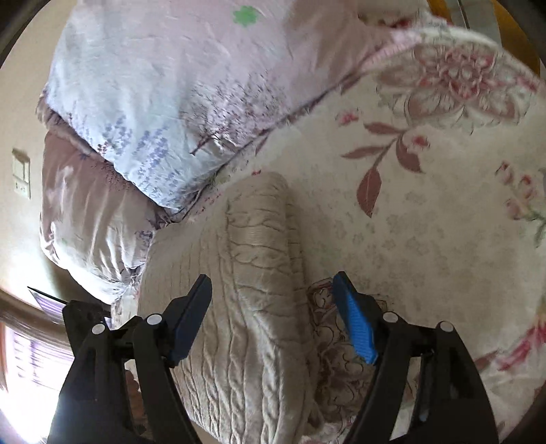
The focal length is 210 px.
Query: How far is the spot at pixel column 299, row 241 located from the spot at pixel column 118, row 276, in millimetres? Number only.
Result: 461
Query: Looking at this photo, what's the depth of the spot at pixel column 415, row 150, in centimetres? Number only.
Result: 12.3
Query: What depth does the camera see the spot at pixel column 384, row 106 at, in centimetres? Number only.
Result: 15.3
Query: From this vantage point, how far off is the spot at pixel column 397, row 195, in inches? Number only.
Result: 4.9
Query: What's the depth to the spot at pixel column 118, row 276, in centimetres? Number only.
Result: 39.0
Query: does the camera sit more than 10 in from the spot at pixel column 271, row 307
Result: no
